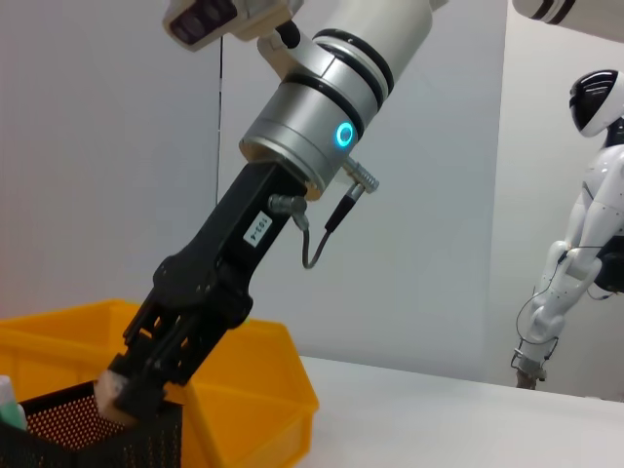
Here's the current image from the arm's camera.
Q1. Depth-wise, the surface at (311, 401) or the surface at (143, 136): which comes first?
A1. the surface at (311, 401)

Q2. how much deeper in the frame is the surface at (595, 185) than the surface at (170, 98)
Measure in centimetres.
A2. 113.5 cm

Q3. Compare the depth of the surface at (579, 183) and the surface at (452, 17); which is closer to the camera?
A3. the surface at (452, 17)

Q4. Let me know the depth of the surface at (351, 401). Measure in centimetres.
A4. 68.0 cm

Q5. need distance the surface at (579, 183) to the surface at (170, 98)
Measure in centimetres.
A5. 213.9 cm

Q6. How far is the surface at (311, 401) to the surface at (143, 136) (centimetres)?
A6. 40.3 cm

